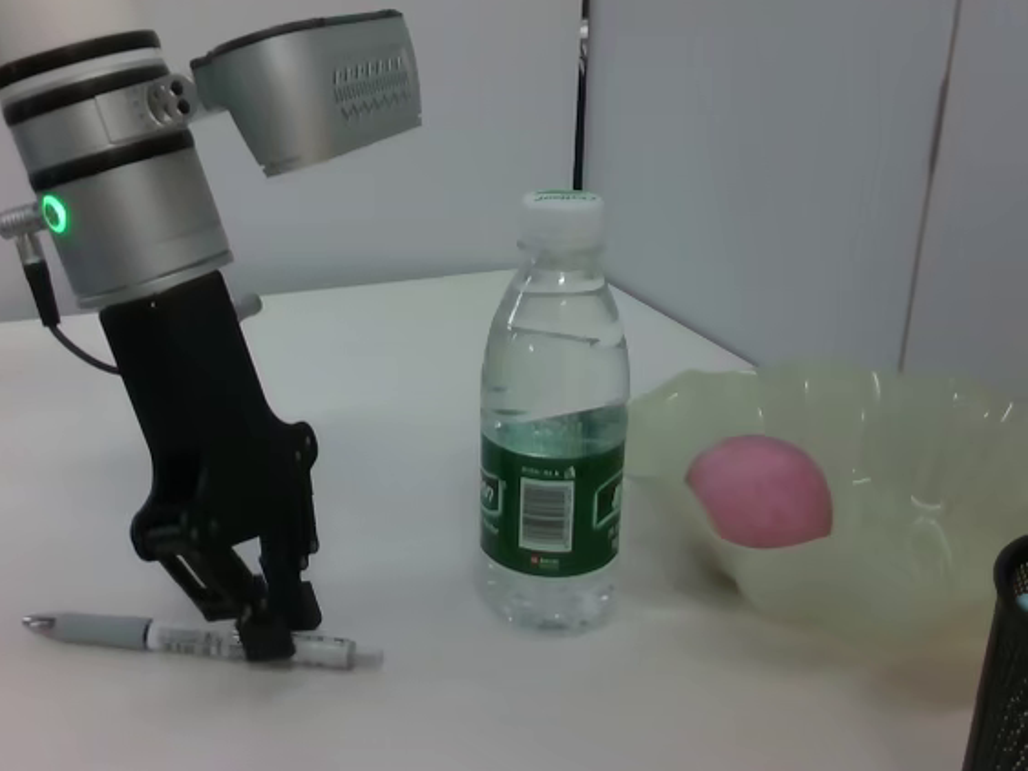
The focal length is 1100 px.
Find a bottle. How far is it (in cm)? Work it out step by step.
Pixel: (554, 461)
Endpoints: (550, 627), (559, 191)
Apparent span = √((559 − 550)² + (627 − 191)²) = 436 px
Real span ≈ 18.2 cm
Distance = focal length × real span ÷ apparent span = 1100 × 18.2 ÷ 436 = 45.9 cm
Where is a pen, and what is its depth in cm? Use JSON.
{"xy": [198, 640], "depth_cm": 44.8}
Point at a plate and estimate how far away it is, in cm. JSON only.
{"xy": [901, 441], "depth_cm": 57.1}
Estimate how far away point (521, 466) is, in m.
0.436
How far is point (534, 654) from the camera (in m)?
0.453
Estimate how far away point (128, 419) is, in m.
0.670
